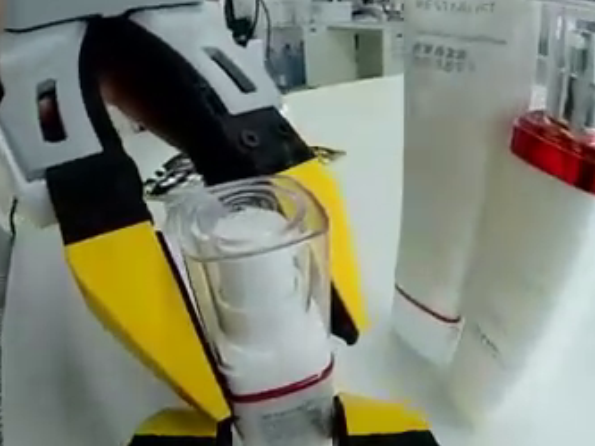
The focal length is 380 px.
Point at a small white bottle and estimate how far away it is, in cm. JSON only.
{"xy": [251, 236], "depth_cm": 7.4}
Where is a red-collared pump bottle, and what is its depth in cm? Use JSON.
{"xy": [561, 186], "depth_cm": 7.8}
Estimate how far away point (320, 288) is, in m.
0.082
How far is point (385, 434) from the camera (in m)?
0.079
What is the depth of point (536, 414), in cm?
13.6
